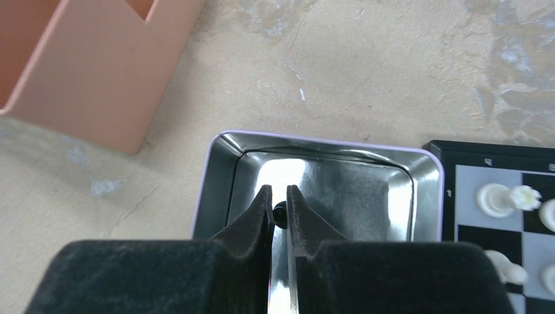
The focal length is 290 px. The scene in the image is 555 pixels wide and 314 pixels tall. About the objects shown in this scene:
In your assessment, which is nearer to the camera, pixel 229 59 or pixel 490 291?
pixel 490 291

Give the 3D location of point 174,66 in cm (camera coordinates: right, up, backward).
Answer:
(-8.3, 7.3, -21.5)

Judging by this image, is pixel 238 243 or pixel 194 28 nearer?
pixel 238 243

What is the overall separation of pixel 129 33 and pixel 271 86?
93mm

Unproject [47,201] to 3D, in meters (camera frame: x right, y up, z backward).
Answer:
(-0.178, -0.030, -0.213)

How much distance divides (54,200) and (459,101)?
295 mm

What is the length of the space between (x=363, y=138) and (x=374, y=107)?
0.02 metres

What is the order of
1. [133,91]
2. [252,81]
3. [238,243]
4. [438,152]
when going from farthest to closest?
[252,81]
[133,91]
[438,152]
[238,243]

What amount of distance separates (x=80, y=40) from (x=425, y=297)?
17.8 centimetres

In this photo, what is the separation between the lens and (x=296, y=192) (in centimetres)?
12.9

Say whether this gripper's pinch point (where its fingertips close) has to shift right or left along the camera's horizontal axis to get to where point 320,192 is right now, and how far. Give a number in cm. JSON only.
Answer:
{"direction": "right", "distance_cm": 2.5}

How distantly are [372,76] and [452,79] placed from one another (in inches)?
2.02

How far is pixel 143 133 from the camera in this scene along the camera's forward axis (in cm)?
20.7

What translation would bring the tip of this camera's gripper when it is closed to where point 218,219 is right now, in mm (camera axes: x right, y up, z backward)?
(-36, -19, -18)

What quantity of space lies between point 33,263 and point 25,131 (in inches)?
4.11

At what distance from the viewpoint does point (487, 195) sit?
14.8cm

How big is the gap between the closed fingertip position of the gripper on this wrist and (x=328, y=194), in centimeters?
4.2

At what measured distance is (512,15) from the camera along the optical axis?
187mm

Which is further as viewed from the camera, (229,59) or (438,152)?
(229,59)

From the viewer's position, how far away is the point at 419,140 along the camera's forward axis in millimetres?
180

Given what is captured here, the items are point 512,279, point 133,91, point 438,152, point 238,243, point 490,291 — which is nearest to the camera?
point 490,291

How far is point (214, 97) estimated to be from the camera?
0.21 meters

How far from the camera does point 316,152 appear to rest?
0.18 metres

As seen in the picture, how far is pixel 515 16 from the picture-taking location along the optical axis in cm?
18.6

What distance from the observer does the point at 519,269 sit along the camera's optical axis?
0.12 metres

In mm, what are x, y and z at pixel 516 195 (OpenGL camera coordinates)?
(106, -15, -127)

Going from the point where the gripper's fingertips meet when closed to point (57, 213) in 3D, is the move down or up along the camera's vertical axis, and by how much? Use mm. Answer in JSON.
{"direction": "down", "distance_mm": 24}
